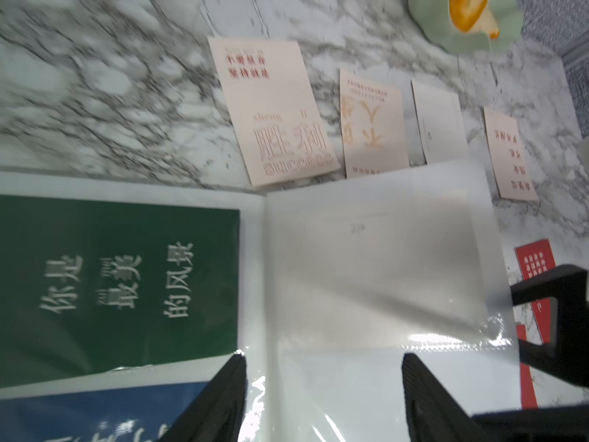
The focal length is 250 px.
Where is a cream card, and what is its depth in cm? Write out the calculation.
Location: (279, 126)
Edges: (252, 39), (296, 178)
Size in the image = √((296 - 252)² + (178 - 39)²) = 146 px
Real size ≈ 14.0 cm
Depth = focal length · real size / size in the image = 250 · 14.0 / 146 = 24.0 cm
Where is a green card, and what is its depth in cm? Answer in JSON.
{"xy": [104, 286], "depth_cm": 15.3}
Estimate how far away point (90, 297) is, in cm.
15.0
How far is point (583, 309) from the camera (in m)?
0.14
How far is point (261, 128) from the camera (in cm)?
23.1
